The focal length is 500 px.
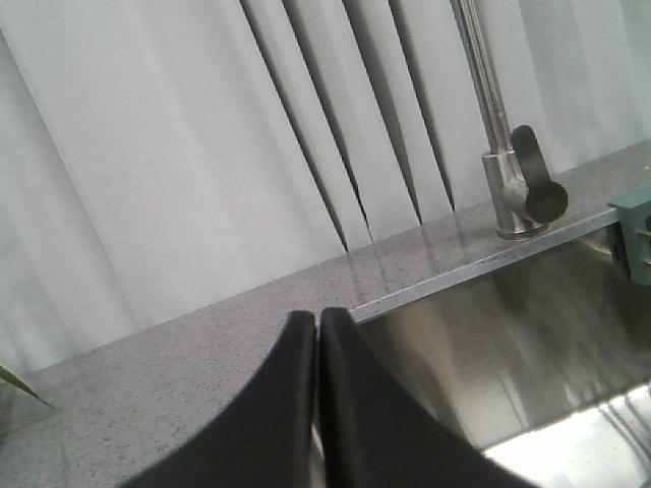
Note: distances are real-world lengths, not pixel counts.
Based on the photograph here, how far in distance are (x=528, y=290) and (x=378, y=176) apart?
239 mm

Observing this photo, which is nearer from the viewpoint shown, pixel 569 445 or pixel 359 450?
pixel 359 450

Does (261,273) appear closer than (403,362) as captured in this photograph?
No

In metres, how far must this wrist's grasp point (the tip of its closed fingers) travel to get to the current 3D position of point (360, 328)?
0.398

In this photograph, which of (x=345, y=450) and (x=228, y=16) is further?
(x=228, y=16)

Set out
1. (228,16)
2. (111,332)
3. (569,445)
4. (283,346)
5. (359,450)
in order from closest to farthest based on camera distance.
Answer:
(359,450) → (283,346) → (569,445) → (228,16) → (111,332)

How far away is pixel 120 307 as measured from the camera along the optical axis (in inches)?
25.86

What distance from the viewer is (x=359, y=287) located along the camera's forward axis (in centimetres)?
55.4

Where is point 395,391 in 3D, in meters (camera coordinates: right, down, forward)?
(0.013, 0.027, 0.080)

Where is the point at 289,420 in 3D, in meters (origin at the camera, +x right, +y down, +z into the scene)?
(-0.004, 0.029, 0.072)

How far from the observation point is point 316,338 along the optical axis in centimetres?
10.0

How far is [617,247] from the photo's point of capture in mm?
529

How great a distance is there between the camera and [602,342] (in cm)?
54.1

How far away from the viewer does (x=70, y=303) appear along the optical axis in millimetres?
646

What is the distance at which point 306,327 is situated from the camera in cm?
10.4

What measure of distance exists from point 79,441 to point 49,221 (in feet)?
0.957

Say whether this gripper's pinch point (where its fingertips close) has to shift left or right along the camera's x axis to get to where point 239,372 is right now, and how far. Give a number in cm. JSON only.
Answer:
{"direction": "left", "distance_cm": 6.8}

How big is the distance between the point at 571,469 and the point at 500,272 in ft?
0.643

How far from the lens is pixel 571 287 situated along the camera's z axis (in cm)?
52.8

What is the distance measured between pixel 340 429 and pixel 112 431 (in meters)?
0.439

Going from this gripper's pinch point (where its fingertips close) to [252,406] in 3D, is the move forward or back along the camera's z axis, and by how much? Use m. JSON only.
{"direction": "back", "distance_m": 0.045}

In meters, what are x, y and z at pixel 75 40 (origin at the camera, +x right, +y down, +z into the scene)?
(-0.272, -0.205, 0.580)

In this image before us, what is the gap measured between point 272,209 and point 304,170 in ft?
0.222

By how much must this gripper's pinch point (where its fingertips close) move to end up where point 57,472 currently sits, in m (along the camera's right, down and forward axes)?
(-0.207, 0.174, 0.287)

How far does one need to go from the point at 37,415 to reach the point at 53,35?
415 mm

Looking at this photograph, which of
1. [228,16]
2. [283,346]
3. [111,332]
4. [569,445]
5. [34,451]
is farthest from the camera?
[111,332]

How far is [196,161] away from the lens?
641 mm
